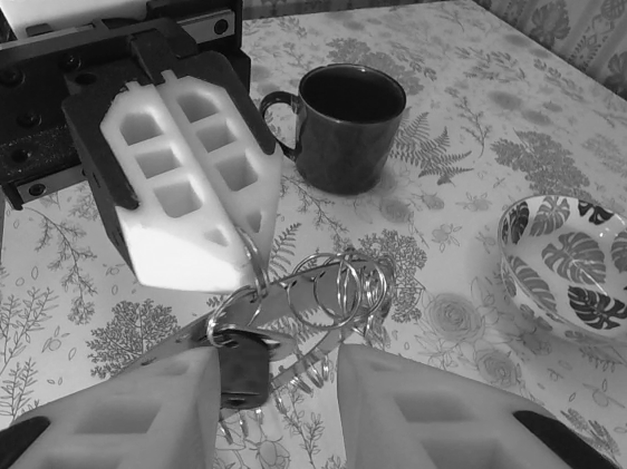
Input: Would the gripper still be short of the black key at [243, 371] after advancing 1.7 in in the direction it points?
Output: no
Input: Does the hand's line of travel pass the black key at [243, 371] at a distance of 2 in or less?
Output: yes
